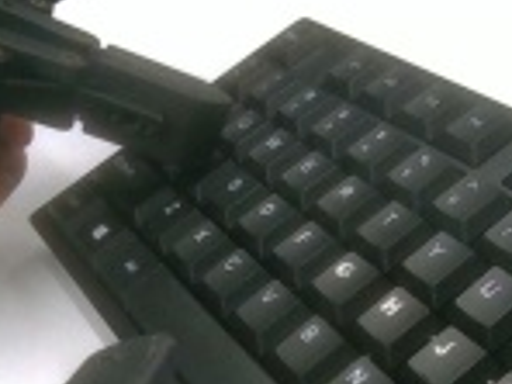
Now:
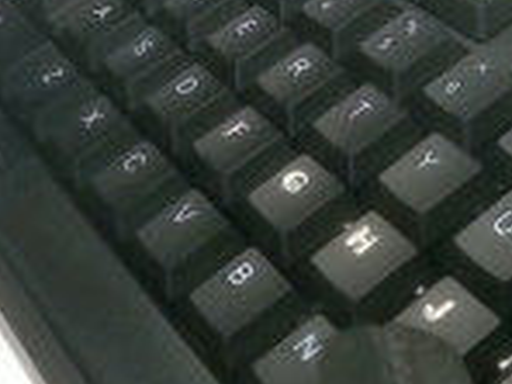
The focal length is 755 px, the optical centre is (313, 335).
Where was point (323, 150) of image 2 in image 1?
[365, 248]
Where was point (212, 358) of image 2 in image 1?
out of view
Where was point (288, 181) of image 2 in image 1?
[340, 270]
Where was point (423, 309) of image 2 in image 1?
[434, 348]
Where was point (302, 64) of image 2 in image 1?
[348, 189]
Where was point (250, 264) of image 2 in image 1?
[315, 326]
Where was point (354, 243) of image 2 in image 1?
[386, 308]
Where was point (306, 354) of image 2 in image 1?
[355, 382]
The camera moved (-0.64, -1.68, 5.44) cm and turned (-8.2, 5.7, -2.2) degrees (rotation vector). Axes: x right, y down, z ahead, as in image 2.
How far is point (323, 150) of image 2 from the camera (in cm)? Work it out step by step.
Match in image 1: (365, 248)
Lens distortion: small
Corrected for the turn = (365, 248) rotated by (8.2, -5.7, 2.2) degrees = (296, 137)
Shift in x = 296 − 323 = -27 px
Pixels from centre = 296 − 313 = -17 px
Depth = (focal length × move right − pixels from centre × move ahead) / shift = (755 × (-0.64) − (-17) × 5.44) / (-27) = (-483.2 − (-92.48)) / (-27) = -390.72 / (-27) = 14.5 cm
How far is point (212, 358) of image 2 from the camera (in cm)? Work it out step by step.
Match in image 1: out of view, so can't triangulate
Estimated depth ≈ 12.7 cm
